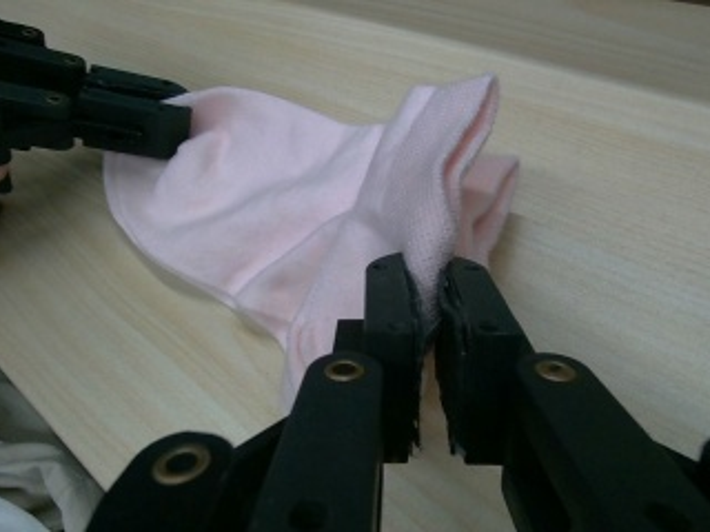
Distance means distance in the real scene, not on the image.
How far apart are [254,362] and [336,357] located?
3.91 inches

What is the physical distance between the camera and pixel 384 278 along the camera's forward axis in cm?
9.2

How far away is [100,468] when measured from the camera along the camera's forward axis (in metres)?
0.164

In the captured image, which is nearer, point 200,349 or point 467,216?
point 467,216

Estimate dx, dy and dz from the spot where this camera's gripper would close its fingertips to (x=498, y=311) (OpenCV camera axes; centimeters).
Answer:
(0.9, 0.1, -3.4)

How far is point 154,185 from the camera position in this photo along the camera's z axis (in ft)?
0.659

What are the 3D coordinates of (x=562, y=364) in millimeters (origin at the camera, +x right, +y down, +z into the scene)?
(31, 15, 70)

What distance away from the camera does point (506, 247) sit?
15.3 centimetres

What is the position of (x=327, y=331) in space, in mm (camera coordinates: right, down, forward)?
(-8, 18, 137)

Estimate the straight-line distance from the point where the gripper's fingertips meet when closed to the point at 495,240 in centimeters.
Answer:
4.9

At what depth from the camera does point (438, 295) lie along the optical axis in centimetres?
9.4

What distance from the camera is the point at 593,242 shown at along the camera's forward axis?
14.4 centimetres

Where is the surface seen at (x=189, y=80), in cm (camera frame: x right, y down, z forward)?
(-8.3, -9.3, 24.6)

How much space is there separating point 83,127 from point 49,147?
1.4 centimetres

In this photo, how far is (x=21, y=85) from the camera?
0.636 feet

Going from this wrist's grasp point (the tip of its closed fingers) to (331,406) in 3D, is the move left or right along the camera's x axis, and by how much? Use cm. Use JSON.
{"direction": "left", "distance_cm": 1.8}

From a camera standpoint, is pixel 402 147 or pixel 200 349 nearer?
pixel 402 147

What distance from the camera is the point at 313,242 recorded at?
16.4cm

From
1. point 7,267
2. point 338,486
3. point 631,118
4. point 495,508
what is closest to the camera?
point 338,486

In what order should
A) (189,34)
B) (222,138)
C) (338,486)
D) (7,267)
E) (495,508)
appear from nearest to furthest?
(338,486) → (495,508) → (222,138) → (7,267) → (189,34)

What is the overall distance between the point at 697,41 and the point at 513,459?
0.172 metres

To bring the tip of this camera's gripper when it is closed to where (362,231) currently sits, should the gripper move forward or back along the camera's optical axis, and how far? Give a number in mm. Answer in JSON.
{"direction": "forward", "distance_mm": 25}

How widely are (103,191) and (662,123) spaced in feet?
0.759

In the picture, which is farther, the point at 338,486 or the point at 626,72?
the point at 626,72

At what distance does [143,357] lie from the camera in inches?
7.03

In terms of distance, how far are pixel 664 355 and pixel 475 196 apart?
0.067 meters
